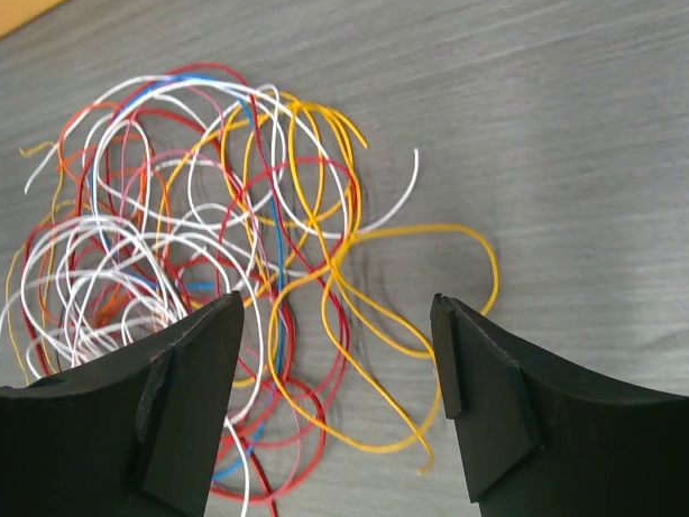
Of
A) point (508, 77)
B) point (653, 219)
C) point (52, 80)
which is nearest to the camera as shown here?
point (653, 219)

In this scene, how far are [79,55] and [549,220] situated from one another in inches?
13.25

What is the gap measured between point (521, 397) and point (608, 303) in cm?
13.8

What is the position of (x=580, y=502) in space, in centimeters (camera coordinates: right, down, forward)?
(3.5, 3.6, 6.4)

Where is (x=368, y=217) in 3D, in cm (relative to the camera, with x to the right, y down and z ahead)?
(1.3, -2.2, 23.1)

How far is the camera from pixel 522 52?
0.657 feet

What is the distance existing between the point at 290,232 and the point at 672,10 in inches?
7.84

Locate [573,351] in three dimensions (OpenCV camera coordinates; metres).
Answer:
(0.103, 0.042, 0.195)

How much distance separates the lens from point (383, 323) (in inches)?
9.06

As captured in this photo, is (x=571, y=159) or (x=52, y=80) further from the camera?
(x=52, y=80)

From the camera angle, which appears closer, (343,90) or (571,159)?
(571,159)

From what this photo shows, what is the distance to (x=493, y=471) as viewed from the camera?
0.309ft

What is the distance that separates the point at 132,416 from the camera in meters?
0.074

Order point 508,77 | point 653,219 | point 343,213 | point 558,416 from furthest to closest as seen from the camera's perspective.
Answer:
1. point 343,213
2. point 508,77
3. point 653,219
4. point 558,416

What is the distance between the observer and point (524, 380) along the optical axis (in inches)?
3.12

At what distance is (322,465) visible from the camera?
247 millimetres

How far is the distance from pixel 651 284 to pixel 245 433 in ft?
0.740

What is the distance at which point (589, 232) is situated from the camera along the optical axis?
19.2 cm

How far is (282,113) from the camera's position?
0.810ft

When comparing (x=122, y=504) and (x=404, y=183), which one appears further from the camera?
(x=404, y=183)

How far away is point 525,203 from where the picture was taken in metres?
0.202

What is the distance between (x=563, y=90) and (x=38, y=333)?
15.58 inches

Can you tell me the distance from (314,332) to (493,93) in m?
0.153
